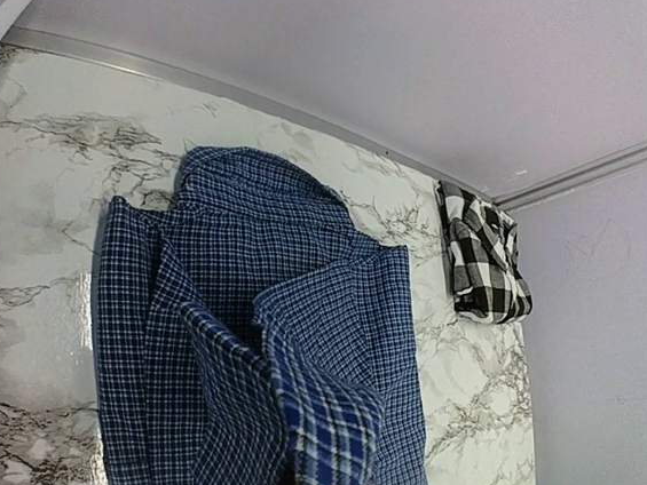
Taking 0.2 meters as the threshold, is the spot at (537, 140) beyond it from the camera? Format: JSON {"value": true}
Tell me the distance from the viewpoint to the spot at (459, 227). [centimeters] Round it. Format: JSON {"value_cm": 52}
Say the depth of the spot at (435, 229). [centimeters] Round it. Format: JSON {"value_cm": 54}
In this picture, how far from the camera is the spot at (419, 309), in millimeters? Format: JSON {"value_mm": 461}
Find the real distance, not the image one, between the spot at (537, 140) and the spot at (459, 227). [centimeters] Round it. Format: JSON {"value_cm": 21}
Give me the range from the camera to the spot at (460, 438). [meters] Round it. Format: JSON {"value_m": 0.45}
